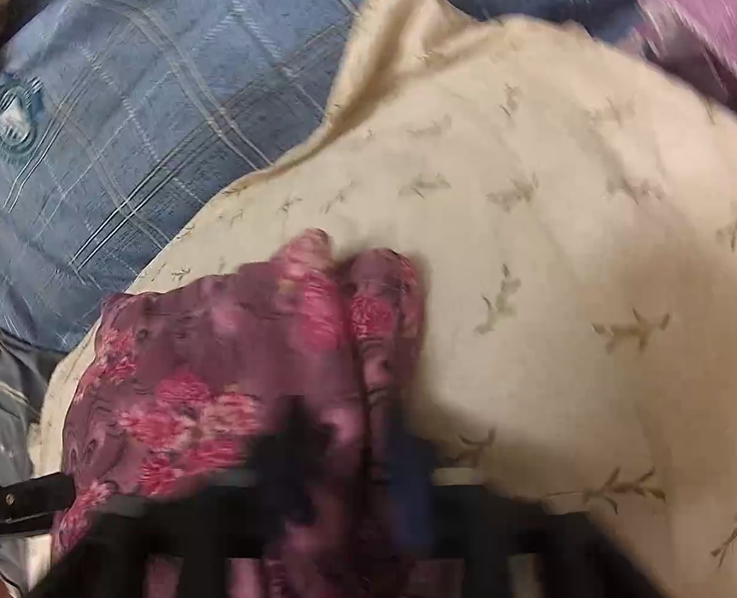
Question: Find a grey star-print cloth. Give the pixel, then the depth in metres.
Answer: I don't see any grey star-print cloth in this image.

Question: Calculate the distance from pixel (x=312, y=295) to pixel (x=525, y=142).
Answer: ~0.115 meters

Question: For this image, determine the depth of pixel (x=237, y=89).
Answer: ~0.266 meters

Question: Distance from camera to the cream cloth at (x=575, y=258): does it exceed 0.07 meters?
Answer: yes

